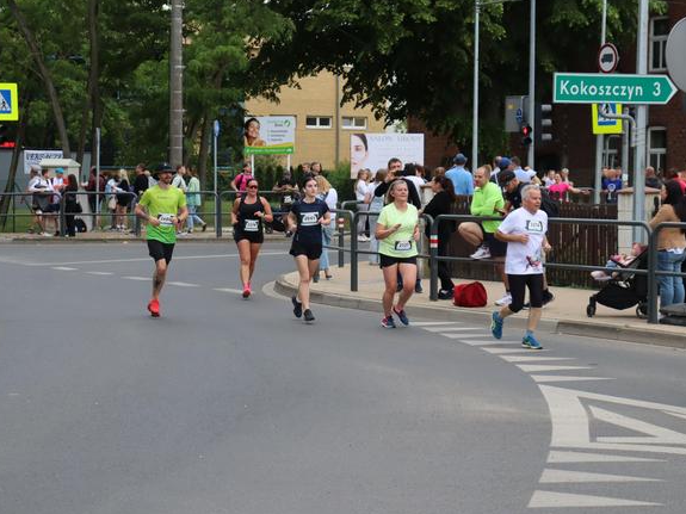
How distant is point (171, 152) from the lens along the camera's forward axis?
32.7 m

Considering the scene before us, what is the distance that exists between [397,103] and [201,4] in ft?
35.2

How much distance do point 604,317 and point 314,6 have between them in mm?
28943

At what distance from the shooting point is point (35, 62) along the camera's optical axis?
3995 centimetres

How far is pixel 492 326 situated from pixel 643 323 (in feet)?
5.43

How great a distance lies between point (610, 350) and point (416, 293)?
18.4ft

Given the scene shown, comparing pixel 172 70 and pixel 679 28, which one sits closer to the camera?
pixel 679 28

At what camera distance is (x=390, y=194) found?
15500mm

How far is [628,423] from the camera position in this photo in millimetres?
8958

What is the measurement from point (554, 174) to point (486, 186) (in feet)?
70.3

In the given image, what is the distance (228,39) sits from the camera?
38882mm

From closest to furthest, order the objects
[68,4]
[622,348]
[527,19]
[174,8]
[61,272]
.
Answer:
[622,348] → [61,272] → [174,8] → [68,4] → [527,19]

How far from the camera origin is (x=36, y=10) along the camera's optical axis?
128ft

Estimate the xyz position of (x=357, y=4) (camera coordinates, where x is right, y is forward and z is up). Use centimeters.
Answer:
(42, 4050, 745)

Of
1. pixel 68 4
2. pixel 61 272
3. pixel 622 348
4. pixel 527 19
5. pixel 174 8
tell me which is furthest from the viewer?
pixel 527 19

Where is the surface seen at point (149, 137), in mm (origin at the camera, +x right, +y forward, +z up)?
(-6109, 43447, 3771)

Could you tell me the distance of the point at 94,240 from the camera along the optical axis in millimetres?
31773

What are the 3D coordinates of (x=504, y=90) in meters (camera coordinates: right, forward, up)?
(5.59, 47.71, 5.80)

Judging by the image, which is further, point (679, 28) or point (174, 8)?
point (174, 8)

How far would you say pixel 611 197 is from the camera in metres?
31.8

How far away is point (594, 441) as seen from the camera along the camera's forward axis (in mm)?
8318

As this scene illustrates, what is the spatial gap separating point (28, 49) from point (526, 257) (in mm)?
29309

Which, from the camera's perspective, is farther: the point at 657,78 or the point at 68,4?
the point at 68,4
